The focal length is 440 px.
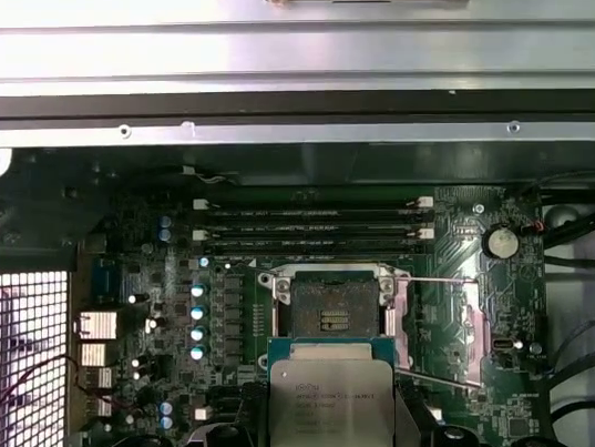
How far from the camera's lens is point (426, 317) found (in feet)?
0.966

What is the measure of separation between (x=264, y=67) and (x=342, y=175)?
0.113 m

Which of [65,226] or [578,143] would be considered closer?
[578,143]

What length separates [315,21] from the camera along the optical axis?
13.04 inches

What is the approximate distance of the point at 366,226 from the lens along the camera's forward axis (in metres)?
0.299

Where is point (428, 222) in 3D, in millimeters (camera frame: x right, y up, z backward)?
(85, 1, -285)

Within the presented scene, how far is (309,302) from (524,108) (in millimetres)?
185

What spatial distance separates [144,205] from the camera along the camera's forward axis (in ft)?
1.010

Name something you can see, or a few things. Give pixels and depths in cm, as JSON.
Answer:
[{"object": "round coin battery", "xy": [499, 242], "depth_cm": 29.1}, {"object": "cpu", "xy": [331, 416], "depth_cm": 15.0}, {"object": "green motherboard", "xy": [142, 291], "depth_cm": 30.3}]

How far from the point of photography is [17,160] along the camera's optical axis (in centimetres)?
16.6

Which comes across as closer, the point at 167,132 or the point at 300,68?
the point at 167,132

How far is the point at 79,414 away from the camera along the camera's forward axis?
0.273 metres

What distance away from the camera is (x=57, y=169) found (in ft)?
0.665

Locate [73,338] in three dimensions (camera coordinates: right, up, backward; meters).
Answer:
(-0.138, -0.071, -0.271)

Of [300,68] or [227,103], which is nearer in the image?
[227,103]

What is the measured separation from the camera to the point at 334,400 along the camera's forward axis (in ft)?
0.492

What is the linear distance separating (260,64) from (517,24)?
19.5 centimetres

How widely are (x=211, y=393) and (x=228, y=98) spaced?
0.211m
